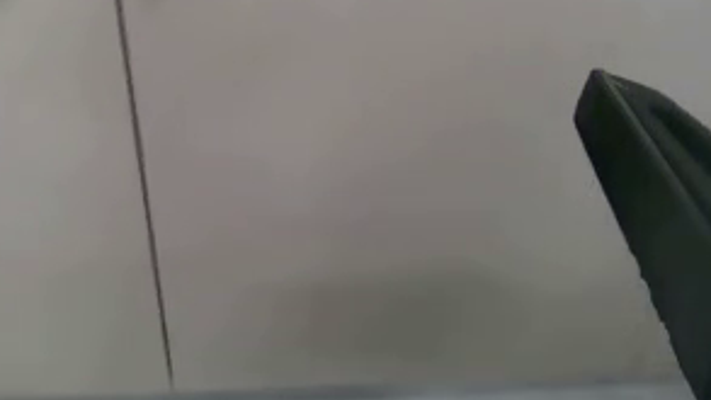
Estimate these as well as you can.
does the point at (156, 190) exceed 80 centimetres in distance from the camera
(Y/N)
N

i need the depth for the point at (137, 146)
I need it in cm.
I'd estimate 48.7 centimetres.

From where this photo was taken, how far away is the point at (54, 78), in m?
It's 0.434 metres away.

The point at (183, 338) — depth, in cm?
Somewhere near 65.8 centimetres.

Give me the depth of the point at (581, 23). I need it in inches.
Somewhere near 18.8 inches.

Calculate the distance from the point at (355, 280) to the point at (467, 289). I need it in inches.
Looks like 3.8 inches.

